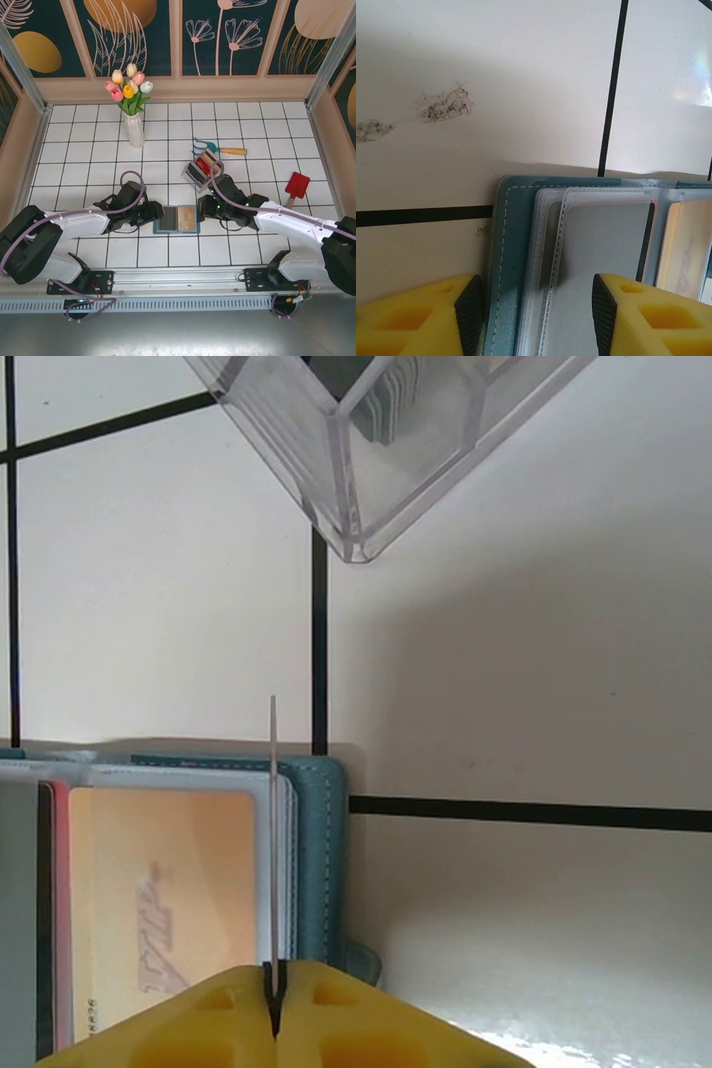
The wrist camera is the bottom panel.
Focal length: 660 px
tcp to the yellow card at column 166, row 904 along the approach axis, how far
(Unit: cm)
6.0 cm.
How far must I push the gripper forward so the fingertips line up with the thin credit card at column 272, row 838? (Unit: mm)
56 mm.
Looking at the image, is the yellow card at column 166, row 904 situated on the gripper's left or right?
Left.
